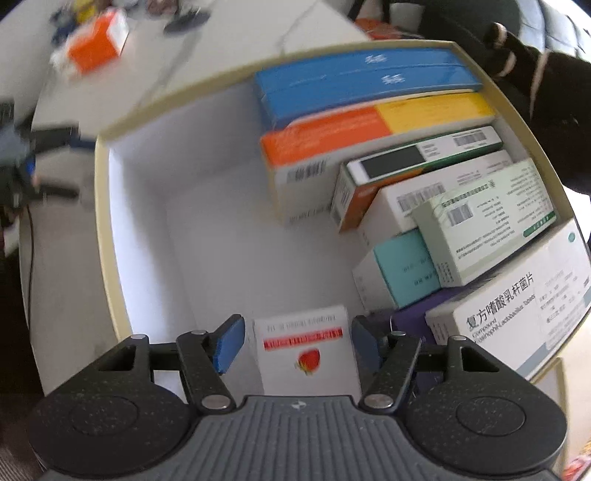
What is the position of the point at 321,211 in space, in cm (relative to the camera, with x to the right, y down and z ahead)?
(2.0, -3.9, 24.0)

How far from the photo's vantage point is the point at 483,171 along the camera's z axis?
0.165 meters

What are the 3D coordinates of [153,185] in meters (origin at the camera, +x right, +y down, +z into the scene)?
(-0.129, -0.063, 0.217)

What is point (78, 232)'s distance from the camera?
0.237 m

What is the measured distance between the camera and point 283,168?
0.154 m

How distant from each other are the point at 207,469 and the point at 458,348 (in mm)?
74

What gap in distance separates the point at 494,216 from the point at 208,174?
233 millimetres

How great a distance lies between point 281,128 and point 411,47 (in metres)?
0.144

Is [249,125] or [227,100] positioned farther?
[249,125]

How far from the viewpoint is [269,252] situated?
235 mm

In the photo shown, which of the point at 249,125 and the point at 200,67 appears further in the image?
the point at 200,67

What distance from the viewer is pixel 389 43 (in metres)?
0.164

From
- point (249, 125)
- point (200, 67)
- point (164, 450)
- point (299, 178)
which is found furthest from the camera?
point (200, 67)

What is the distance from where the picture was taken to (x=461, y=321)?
0.385 ft

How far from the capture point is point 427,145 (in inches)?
6.48

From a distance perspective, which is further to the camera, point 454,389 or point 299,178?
point 299,178

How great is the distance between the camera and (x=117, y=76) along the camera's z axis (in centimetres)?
28.7

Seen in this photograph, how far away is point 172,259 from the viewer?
223 mm

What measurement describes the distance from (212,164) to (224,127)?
0.042 metres

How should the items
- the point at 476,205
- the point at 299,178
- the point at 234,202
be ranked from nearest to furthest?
the point at 476,205 < the point at 299,178 < the point at 234,202

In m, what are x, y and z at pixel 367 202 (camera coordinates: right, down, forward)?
(0.048, -0.038, 0.189)

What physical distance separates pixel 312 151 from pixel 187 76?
10.39 inches

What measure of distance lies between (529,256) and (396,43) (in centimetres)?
18.7
